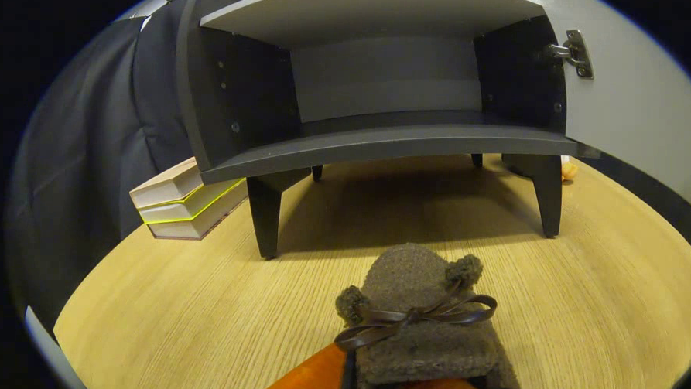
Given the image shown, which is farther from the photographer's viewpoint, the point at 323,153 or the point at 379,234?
the point at 379,234

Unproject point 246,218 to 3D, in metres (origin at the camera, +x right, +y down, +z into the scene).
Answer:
(-0.148, 0.036, 0.358)

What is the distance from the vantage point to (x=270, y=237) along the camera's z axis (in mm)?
254

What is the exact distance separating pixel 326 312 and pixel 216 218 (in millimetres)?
279

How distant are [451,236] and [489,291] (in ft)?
0.280

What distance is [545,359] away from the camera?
8.6 cm

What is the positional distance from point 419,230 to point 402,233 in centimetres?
1.8

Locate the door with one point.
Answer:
(641, 100)

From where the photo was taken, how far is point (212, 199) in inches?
14.23

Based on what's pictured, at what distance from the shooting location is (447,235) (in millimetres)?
236

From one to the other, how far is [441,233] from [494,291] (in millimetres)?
97

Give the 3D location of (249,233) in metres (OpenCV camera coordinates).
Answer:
(-0.129, 0.055, 0.318)

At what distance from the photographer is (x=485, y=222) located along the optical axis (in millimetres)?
244

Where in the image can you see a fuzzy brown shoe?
[420,318]

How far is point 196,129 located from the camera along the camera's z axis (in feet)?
0.592

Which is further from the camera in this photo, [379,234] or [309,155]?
[379,234]

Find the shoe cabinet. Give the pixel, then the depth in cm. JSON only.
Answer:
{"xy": [377, 147], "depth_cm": 16.7}

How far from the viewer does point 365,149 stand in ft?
0.553

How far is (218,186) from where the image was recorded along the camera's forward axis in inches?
14.74
